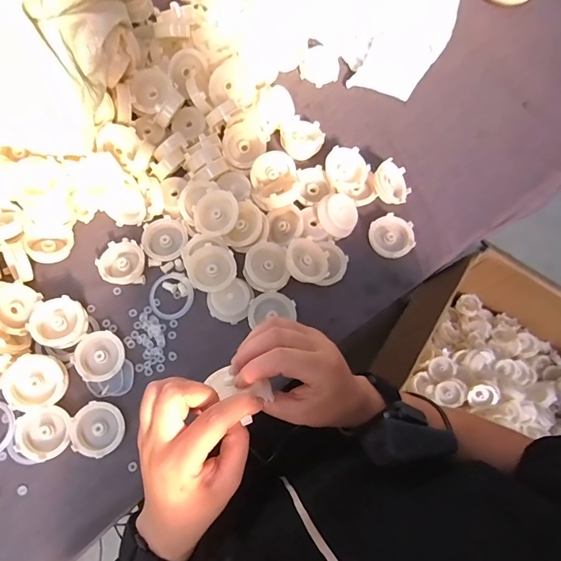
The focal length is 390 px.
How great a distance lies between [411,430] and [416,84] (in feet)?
1.616

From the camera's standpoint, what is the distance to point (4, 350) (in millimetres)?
381

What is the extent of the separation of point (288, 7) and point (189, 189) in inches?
12.65

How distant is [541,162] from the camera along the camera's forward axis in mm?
571

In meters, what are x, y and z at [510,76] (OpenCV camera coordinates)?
(0.316, -0.279, 0.594)

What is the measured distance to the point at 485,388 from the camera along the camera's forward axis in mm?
816

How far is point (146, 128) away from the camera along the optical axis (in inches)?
20.27

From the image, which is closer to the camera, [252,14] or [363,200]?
[363,200]

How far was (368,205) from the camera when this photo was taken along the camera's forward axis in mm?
524

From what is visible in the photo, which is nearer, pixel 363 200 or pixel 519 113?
pixel 363 200

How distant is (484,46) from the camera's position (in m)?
0.604

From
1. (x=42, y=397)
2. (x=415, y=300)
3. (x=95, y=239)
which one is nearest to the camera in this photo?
(x=42, y=397)

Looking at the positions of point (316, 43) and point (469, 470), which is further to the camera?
point (316, 43)

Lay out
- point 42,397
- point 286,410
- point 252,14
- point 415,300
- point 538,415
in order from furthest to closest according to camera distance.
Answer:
point 415,300, point 538,415, point 252,14, point 42,397, point 286,410

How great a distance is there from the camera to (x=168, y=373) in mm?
428

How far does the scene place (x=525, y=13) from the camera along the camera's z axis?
628 mm

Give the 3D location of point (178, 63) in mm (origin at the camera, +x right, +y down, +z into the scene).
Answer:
(-131, -268, 511)

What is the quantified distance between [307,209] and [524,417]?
0.702 meters

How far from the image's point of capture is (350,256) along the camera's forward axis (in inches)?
19.26

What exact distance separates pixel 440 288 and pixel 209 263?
75.0 cm

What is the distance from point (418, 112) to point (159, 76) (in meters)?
0.346

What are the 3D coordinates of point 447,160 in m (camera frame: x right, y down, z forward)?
(0.218, -0.154, 0.549)

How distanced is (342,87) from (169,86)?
0.794 feet
